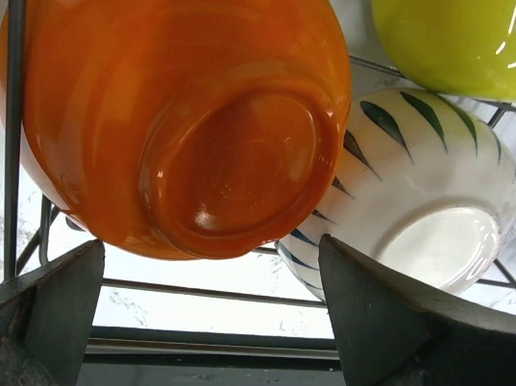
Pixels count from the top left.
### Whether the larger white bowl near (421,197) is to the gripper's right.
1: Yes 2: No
1

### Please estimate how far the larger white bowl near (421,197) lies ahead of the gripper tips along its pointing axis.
0.6cm

